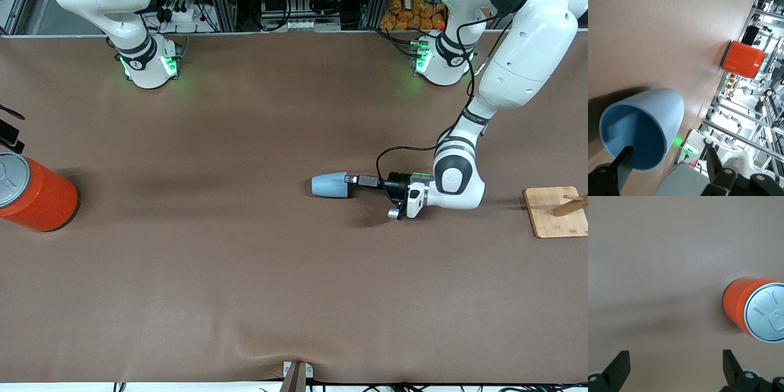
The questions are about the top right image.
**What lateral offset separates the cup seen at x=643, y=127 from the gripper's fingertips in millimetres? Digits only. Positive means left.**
39

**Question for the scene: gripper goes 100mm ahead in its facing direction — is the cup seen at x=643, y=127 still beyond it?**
No.

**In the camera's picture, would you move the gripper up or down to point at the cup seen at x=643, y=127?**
up

